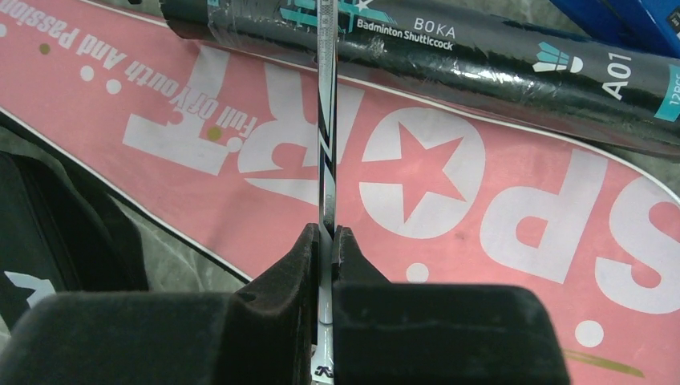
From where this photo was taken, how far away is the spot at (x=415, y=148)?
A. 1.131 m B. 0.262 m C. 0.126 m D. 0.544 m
B.
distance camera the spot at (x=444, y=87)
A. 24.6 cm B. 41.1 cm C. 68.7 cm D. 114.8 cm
A.
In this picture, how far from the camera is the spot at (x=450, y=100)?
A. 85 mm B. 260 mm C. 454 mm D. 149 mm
B.
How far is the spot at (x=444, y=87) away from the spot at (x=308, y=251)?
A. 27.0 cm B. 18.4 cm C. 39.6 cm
B.
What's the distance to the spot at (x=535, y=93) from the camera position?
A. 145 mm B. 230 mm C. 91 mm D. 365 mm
B.
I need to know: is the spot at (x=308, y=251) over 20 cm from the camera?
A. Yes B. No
B.
